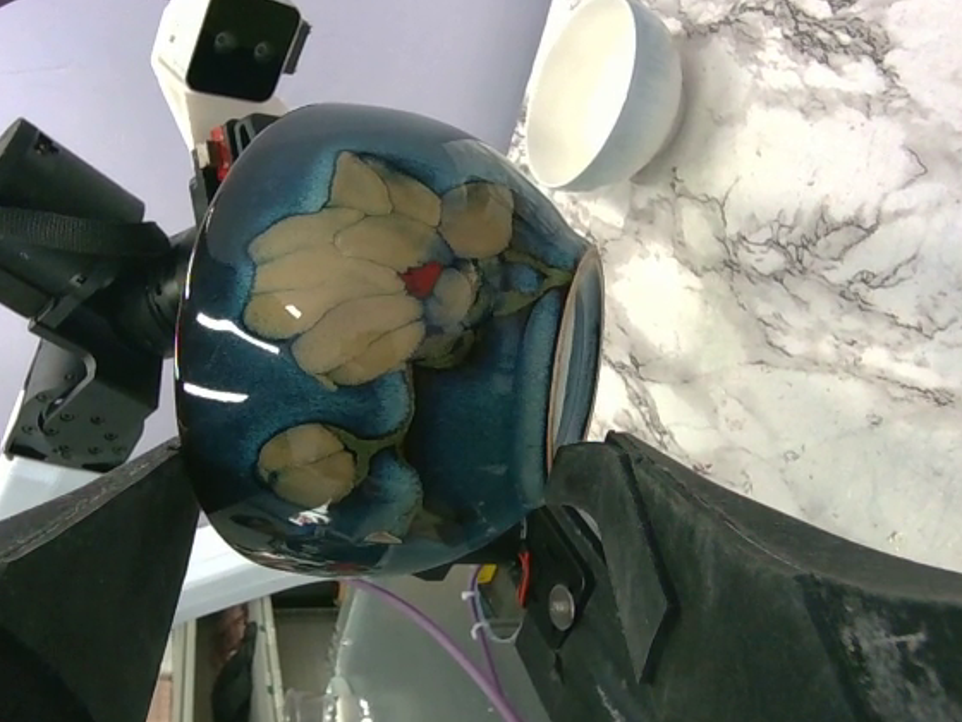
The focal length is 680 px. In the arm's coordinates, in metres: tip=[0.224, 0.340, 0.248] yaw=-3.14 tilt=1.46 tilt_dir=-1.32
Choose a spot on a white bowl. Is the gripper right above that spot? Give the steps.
White bowl: pixel (619, 116)
Where the gripper would land: right of the image
Error right in the image ≈ -0.084 m
Error up in the image ≈ 0.235 m
Image right, in the arm's axes = (cos(yaw), sin(yaw)) = (cos(-3.14), sin(-3.14)) = (-1.000, -0.002)
Image up, in the arm's axes = (-sin(yaw), cos(yaw)) = (0.002, -1.000)
Move = error right × image right + error up × image up = -0.084 × (-1.000, -0.002) + 0.235 × (0.002, -1.000) = (0.084, -0.235) m
New position = tip + move = (0.224, 0.340) + (0.084, -0.235) = (0.308, 0.105) m
Distance to move = √(0.084² + (-0.235)²) = 0.250 m
Lined up (within 0.02 m)? 0.250 ≥ 0.02, so no
